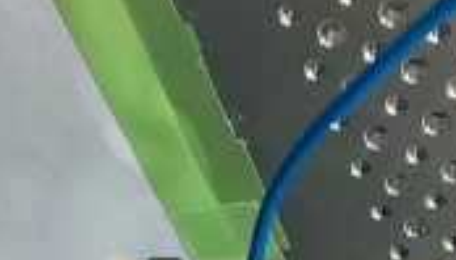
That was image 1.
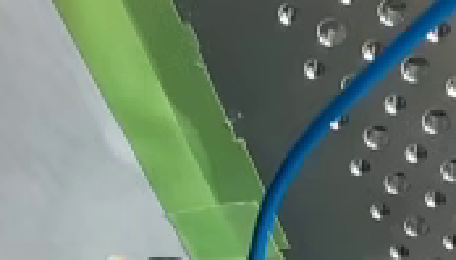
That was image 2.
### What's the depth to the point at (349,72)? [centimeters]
That's 25.3 centimeters.

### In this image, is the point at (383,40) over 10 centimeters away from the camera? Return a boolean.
True

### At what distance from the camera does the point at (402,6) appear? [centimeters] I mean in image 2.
It's 23.9 centimeters away.

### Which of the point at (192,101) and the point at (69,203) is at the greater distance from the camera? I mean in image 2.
It's the point at (69,203).

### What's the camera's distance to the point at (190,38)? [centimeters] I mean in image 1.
The point at (190,38) sits about 26.2 centimeters away.

